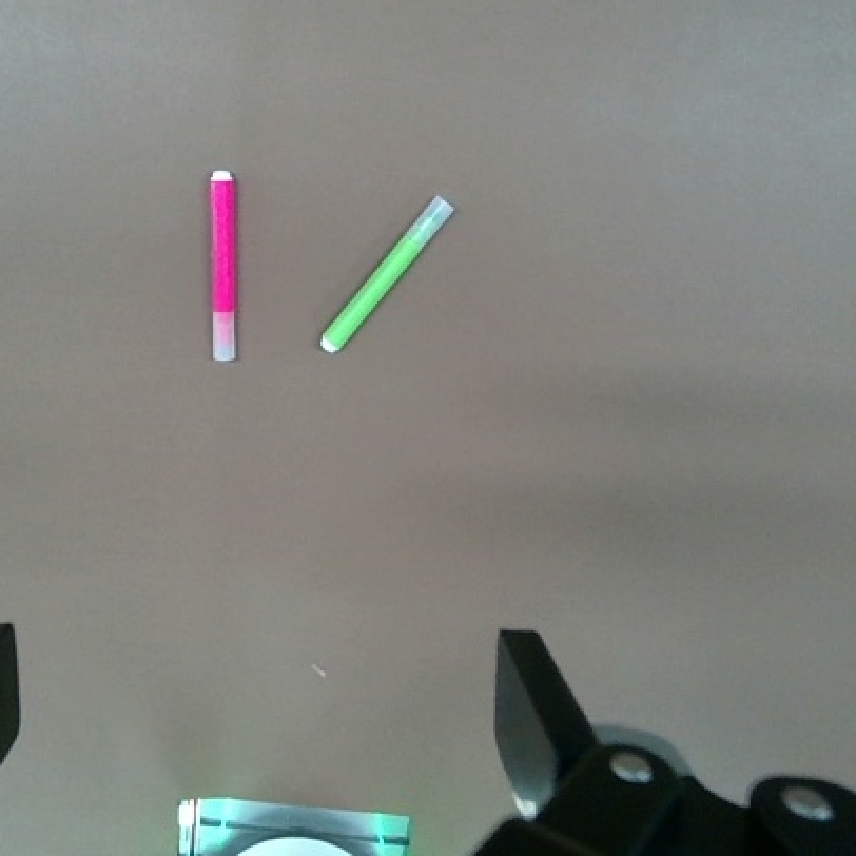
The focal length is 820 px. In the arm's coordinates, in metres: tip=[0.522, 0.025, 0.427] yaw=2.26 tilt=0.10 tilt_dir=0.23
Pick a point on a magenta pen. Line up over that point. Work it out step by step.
Magenta pen: at (224, 268)
Going straight down, the gripper lands at: (323, 315)
Gap right in the picture ≈ -0.069 m
Gap up in the picture ≈ 0.035 m
Picture right, in the arm's axes = (cos(yaw), sin(yaw)) = (cos(2.26), sin(2.26)) = (-0.636, 0.772)
Picture up, in the arm's axes = (-sin(yaw), cos(yaw)) = (-0.772, -0.636)
Move = gap right · picture right + gap up · picture up = -0.069 · (-0.636, 0.772) + 0.035 · (-0.772, -0.636) = (0.017, -0.076) m
New position = tip + move = (0.522, 0.025) + (0.017, -0.076) = (0.539, -0.051) m
Distance to move = √(0.017² + (-0.076)²) = 0.078 m
Lined up to begin with (within 0.02 m)? 0.078 ≥ 0.02, so no
